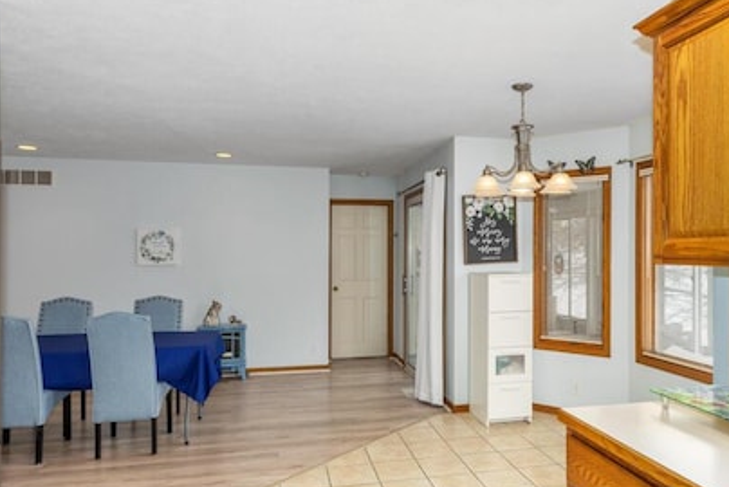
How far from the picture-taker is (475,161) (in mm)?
4864

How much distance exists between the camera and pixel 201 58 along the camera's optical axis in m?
2.95

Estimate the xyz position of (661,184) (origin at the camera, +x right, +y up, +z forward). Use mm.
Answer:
(925, 181, 1681)

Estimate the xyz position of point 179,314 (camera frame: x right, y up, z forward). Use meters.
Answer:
(-1.80, -0.70, 5.46)

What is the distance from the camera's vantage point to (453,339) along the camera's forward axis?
16.0ft

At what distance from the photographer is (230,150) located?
18.3ft

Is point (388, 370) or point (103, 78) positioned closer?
point (103, 78)

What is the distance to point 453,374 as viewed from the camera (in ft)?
16.0

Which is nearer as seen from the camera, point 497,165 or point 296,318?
point 497,165

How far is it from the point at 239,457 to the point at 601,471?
298cm

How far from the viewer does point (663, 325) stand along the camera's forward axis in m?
4.01

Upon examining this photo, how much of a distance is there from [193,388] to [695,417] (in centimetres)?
351

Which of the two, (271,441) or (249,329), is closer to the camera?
(271,441)

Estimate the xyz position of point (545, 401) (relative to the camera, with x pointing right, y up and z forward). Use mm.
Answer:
(1590, -1384, 4721)

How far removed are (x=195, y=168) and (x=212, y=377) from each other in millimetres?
2894

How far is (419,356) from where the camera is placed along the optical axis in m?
5.16

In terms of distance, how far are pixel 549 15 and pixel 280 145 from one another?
3.32m

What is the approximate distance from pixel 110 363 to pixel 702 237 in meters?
3.59

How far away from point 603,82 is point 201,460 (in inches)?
141

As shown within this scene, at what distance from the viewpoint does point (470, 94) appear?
3522 mm

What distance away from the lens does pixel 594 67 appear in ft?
9.84

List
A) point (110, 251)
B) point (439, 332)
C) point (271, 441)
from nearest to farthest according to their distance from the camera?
point (271, 441) → point (439, 332) → point (110, 251)

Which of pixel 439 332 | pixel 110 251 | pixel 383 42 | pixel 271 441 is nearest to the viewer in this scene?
pixel 383 42
